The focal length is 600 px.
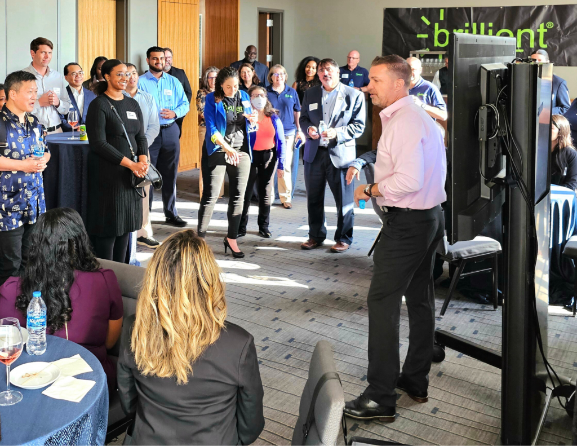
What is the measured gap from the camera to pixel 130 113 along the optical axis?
4156 mm

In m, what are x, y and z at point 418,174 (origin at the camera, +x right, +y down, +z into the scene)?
(0.55, -0.20, 2.52)

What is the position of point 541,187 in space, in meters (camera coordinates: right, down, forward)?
(1.02, -0.14, 2.41)

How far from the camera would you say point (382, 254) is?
8.80ft

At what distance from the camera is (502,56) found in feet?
7.82

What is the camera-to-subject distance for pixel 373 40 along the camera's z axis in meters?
11.6

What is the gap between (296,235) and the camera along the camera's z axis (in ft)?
20.1

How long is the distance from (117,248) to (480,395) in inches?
105

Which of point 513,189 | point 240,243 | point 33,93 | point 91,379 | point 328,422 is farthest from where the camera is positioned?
point 240,243

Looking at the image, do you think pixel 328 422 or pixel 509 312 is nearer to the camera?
pixel 328 422

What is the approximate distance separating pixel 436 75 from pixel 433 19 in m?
1.91

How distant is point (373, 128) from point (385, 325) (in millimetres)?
8640

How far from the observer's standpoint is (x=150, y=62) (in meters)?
6.79

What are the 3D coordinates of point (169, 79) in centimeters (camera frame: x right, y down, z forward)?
(-138, -167, 698)

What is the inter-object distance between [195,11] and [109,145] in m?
5.99

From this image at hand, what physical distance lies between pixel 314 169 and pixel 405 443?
10.7ft

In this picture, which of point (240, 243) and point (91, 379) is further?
point (240, 243)

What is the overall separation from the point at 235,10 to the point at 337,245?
239 inches

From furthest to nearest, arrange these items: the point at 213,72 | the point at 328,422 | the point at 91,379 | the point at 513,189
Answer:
the point at 213,72 → the point at 513,189 → the point at 91,379 → the point at 328,422

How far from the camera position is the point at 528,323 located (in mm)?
2393

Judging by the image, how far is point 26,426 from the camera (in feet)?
5.24

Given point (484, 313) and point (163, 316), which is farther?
point (484, 313)

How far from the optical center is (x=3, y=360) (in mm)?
1714
